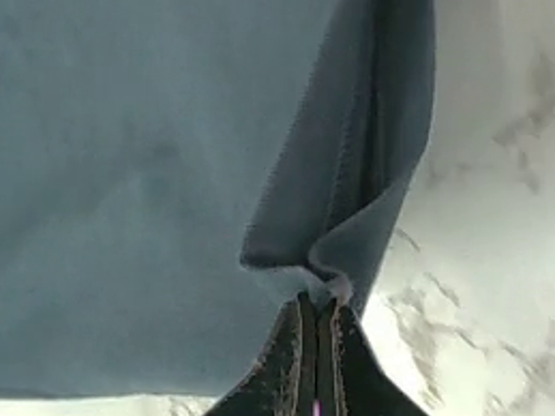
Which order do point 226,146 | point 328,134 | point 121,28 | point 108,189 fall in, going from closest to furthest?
point 328,134
point 226,146
point 121,28
point 108,189

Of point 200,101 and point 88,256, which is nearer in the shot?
point 200,101

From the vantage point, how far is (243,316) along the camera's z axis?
0.269 m

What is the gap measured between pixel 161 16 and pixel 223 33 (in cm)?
2.7

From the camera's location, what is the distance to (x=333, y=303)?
145mm

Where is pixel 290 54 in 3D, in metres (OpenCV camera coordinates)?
(0.004, -0.043, 0.235)

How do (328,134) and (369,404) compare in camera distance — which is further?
(328,134)

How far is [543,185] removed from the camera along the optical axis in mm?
196

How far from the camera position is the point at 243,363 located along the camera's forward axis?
10.84 inches

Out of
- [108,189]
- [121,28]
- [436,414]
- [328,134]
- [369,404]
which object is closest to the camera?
[369,404]

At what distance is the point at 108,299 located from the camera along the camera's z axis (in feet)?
1.027

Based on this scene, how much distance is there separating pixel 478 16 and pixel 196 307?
5.44 inches

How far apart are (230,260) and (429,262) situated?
0.071 m

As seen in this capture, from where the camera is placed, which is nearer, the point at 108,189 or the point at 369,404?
the point at 369,404

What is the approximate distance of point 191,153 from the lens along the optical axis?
270 mm

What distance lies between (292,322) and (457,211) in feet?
0.301

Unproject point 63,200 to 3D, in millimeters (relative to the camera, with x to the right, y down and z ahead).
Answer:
(-79, -3, 318)

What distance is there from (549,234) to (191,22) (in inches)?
4.97

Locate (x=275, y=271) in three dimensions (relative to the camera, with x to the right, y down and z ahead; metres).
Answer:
(0.000, 0.014, 0.191)

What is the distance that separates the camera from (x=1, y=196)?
0.342m

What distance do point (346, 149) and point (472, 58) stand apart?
0.040 m

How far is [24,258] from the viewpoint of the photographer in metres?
0.341

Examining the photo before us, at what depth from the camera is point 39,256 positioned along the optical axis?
33.4cm
